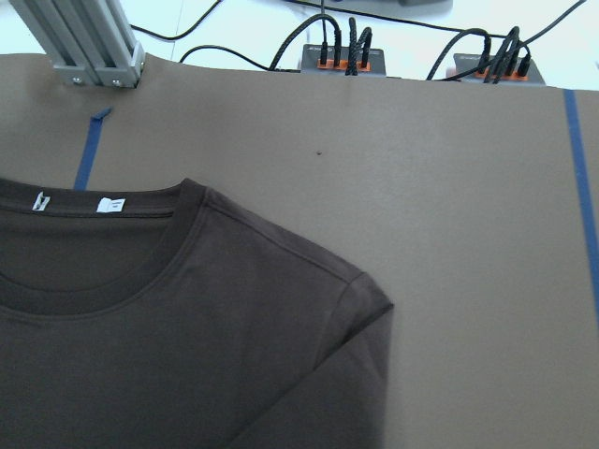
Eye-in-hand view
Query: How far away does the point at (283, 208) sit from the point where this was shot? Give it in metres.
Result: 0.339 metres
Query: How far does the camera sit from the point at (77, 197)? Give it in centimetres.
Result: 33.7 centimetres
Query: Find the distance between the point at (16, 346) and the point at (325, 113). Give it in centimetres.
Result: 29.0 centimetres
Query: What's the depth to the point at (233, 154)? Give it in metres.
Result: 0.354 metres
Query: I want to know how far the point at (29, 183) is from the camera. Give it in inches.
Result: 13.4 inches
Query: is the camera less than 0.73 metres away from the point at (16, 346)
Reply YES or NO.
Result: YES
